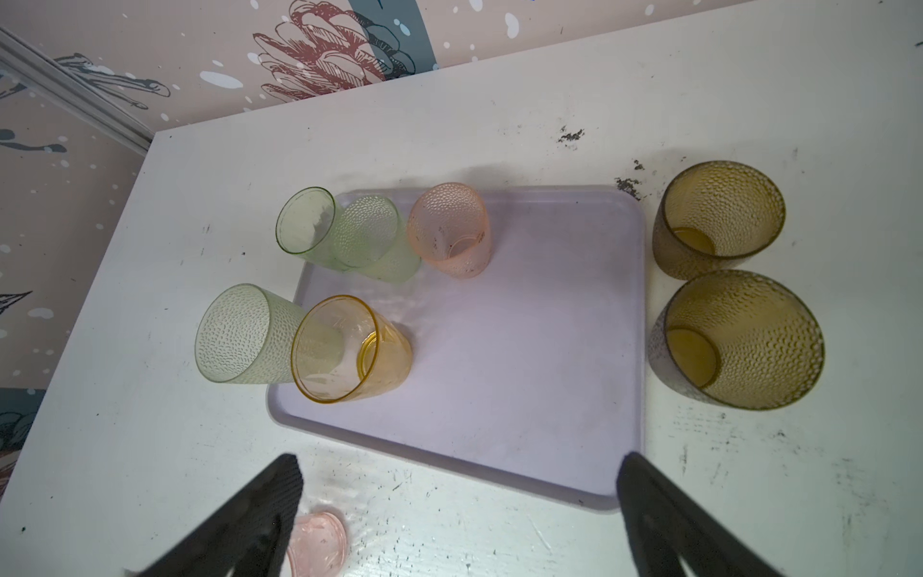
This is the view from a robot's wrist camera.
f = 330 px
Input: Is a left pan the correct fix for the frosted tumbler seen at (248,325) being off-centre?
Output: Yes.
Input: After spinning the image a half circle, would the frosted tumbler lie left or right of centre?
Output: Right.
